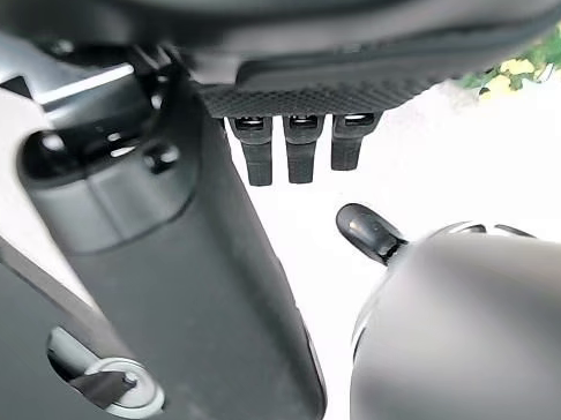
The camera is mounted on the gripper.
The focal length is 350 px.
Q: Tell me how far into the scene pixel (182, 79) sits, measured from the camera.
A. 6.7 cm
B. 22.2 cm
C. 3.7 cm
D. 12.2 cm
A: A.
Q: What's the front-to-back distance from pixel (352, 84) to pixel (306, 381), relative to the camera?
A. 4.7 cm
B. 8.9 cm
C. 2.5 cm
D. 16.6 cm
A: C.
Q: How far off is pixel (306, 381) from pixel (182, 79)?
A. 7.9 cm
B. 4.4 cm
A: A.
